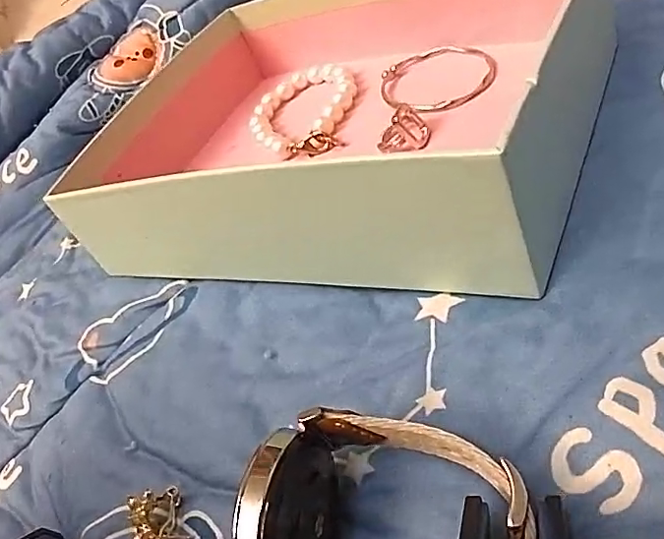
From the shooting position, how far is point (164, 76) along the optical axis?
283 millimetres

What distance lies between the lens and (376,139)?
24.2 cm

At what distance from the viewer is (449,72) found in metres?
0.256

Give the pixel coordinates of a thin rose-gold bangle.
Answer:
[435, 81]

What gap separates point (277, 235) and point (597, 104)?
0.387ft

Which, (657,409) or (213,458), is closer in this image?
(657,409)

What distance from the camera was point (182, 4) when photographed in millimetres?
347

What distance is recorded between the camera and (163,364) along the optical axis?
202 millimetres

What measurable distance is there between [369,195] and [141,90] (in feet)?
0.571

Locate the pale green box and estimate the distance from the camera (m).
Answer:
(312, 235), 0.173 m

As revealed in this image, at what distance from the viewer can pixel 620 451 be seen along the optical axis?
11.3cm

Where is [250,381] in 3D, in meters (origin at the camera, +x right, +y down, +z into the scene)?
(-0.025, 0.032, 0.178)

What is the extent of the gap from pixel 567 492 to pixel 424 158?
79 mm

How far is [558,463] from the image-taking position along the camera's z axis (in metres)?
0.119

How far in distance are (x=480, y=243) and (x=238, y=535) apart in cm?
8.8

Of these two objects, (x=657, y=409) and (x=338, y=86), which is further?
(x=338, y=86)

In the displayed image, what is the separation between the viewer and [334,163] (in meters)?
0.145

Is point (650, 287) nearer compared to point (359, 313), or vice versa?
point (650, 287)

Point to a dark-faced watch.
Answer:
(293, 525)

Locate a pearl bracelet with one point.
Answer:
[304,107]

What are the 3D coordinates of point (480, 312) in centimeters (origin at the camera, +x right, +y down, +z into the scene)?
(3.9, 1.1, 15.7)
